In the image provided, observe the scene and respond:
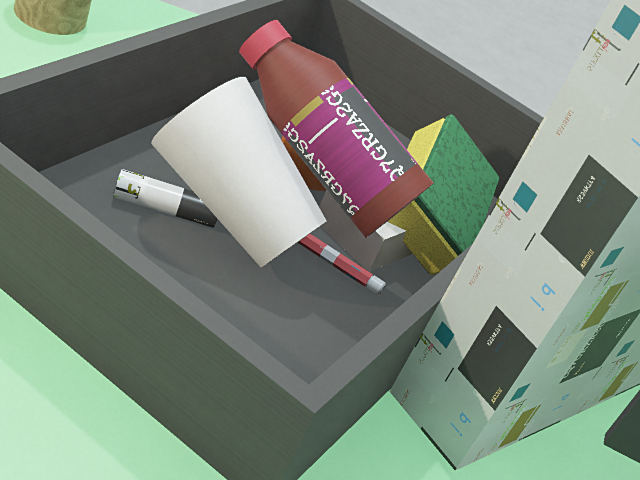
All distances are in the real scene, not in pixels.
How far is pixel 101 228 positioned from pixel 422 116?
14.31 inches

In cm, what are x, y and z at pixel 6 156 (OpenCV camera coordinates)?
(-15.8, -4.2, 51.7)

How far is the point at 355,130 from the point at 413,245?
0.111 meters

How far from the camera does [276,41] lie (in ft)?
1.981

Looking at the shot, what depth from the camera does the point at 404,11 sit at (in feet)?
10.213

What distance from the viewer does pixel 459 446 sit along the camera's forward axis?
1.820 feet

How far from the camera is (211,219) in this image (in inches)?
24.98

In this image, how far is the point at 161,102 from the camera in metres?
0.702

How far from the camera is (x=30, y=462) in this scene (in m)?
0.476

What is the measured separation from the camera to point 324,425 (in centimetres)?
49.2

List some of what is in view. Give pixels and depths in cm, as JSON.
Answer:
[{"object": "battery", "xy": [163, 198], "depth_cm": 62.8}, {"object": "pencil", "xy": [343, 264], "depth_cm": 65.1}]

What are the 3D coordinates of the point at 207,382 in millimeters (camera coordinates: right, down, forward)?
(-53, 68, 486)

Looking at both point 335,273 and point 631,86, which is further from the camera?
point 335,273

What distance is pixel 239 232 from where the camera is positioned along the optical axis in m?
0.603

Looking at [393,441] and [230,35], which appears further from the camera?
[230,35]

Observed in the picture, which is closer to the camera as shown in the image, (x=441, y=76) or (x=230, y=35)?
(x=230, y=35)

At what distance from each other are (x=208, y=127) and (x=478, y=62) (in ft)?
8.294

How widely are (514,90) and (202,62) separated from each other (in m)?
2.348
